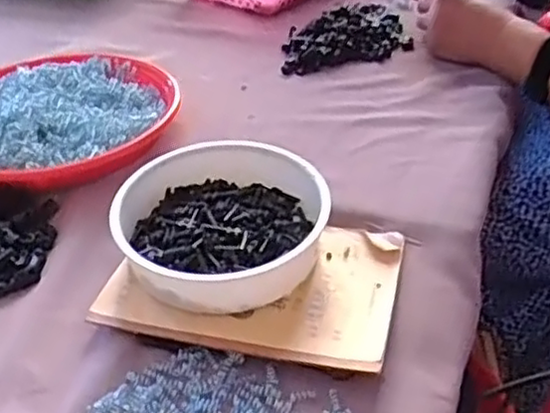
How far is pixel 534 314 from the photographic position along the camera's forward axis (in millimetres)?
841

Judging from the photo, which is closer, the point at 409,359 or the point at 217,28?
the point at 409,359

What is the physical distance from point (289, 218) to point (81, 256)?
173mm

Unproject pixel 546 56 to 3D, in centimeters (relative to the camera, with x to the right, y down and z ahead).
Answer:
(30.3, -16.9, 81.4)

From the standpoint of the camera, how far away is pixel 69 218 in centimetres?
59.6

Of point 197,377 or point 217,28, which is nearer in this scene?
point 197,377

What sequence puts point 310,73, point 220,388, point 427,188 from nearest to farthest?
point 220,388 < point 427,188 < point 310,73

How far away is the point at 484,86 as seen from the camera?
76.8 centimetres

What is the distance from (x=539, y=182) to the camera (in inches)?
32.18

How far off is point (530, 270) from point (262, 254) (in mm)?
407

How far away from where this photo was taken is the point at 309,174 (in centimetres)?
56.7

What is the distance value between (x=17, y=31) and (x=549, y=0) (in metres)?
0.82

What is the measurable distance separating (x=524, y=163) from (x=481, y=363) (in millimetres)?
240

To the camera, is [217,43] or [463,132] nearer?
[463,132]

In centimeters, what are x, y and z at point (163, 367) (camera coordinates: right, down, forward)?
(-7.6, 10.9, 47.3)

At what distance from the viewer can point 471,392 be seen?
0.78 meters

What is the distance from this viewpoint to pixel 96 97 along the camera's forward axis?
711 mm

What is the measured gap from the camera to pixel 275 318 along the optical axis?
0.50m

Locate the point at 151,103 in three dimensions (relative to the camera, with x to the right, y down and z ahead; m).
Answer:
(-0.126, -0.106, 0.706)

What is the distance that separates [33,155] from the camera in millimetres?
621

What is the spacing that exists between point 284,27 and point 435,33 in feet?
0.71

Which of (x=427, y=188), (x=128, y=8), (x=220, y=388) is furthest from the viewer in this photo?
(x=128, y=8)

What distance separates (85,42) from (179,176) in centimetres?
39.9
